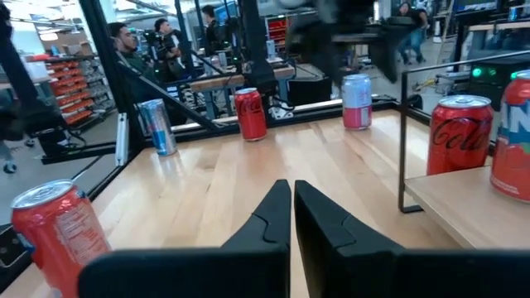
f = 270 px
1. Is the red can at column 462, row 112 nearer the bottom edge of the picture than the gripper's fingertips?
no
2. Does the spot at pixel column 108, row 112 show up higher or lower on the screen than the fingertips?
higher
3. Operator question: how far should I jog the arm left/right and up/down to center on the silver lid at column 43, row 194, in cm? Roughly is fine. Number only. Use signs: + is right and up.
(-23, -8)
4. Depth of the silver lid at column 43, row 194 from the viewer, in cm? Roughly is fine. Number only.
26
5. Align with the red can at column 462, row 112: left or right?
right
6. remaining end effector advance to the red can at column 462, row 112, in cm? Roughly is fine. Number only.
22
